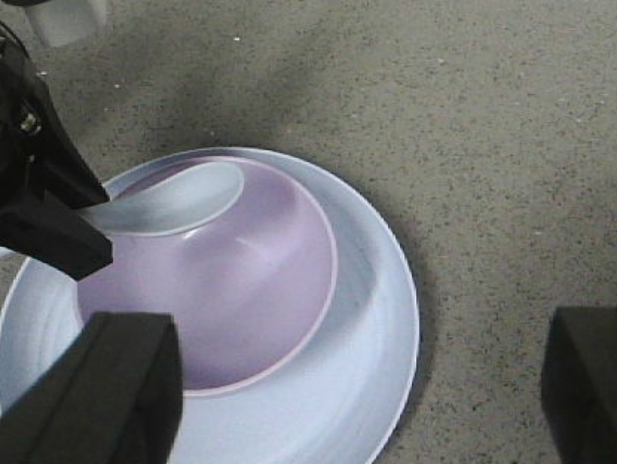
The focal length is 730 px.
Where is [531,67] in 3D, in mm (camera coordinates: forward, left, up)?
(521, -163, 120)

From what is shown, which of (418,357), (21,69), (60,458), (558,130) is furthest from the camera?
(558,130)

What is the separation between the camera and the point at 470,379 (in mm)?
410

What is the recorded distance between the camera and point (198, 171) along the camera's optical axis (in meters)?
0.406

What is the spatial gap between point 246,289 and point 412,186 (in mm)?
127

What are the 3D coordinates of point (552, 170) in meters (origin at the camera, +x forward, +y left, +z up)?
(0.477, -0.162, 0.040)

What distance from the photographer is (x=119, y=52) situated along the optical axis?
1.761ft

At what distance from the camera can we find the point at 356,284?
1.393ft

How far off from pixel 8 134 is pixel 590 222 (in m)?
0.338

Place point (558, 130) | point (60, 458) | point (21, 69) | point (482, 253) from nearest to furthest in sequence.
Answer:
point (60, 458) < point (21, 69) < point (482, 253) < point (558, 130)

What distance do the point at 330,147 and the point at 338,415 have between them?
0.588 ft

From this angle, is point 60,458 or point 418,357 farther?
point 418,357

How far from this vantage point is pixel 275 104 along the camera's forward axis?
1.672 feet

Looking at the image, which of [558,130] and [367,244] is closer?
[367,244]

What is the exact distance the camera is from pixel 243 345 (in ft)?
1.356

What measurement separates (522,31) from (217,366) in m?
0.334

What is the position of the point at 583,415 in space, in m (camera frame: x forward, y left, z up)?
(0.100, -0.037, -0.025)

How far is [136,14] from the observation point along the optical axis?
1.824ft

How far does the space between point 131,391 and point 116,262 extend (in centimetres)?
32.1

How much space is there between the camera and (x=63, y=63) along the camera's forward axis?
0.533m

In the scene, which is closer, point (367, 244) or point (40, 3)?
point (40, 3)

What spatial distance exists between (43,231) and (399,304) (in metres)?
0.190

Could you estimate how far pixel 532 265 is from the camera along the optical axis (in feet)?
1.453
